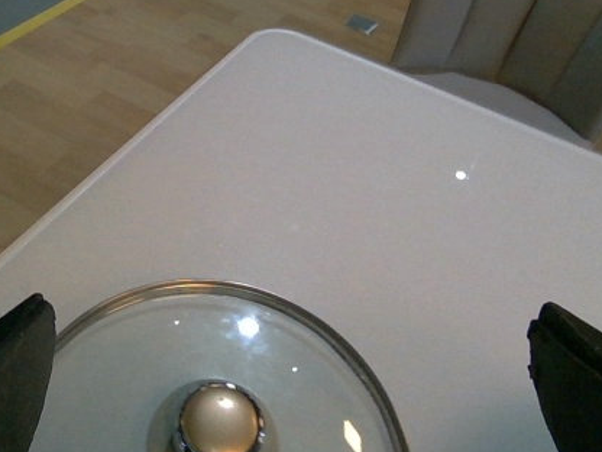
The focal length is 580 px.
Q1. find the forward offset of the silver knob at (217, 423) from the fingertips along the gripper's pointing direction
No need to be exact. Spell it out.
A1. Eleven centimetres

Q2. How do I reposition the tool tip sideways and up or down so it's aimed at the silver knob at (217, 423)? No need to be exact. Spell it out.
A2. Two centimetres to the left / seventeen centimetres down

